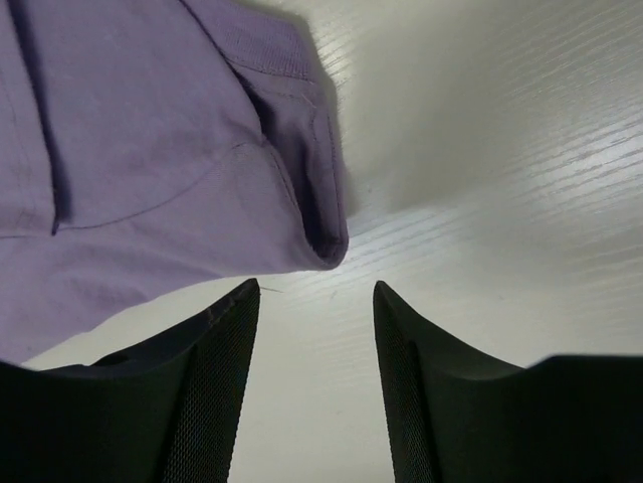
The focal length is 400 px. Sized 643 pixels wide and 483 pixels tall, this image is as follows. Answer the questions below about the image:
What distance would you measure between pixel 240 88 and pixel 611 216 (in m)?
0.154

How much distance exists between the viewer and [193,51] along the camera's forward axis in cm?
15.2

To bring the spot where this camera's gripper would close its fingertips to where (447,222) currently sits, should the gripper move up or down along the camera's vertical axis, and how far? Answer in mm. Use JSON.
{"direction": "up", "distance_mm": 26}

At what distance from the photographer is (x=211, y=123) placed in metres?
0.163

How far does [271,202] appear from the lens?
0.558 ft

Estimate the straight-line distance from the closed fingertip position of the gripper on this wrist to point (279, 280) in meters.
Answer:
0.059

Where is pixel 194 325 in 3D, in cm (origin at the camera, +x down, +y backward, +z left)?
(2.2, -10.0, 3.5)

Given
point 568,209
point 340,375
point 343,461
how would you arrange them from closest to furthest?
1. point 568,209
2. point 340,375
3. point 343,461

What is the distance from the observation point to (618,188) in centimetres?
14.8

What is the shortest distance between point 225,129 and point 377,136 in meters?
0.063

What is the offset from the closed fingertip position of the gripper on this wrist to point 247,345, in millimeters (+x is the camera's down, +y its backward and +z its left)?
(16, 20, 21)

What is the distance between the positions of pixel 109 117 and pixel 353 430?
226 mm

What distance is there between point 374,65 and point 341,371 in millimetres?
165

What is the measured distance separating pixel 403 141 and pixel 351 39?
4.2 cm

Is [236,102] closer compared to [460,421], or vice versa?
[460,421]

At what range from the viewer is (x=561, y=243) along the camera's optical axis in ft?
0.536

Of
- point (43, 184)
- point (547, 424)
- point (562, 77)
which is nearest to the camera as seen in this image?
point (547, 424)

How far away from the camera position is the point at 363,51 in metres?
0.143

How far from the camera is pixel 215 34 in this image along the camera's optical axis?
148 mm

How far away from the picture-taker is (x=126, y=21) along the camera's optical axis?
153 millimetres

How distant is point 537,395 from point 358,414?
0.228m

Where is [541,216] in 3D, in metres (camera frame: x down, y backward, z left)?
(-0.009, -0.160, -0.086)

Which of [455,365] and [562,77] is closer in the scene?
[455,365]

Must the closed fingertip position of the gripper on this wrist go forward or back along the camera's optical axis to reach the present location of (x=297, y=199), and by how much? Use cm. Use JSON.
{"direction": "forward", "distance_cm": 2.5}

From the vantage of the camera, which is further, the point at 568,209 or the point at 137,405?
the point at 568,209

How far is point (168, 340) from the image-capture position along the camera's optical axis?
0.090m

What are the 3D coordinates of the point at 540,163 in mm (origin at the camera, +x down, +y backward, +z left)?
(-29, -149, -80)
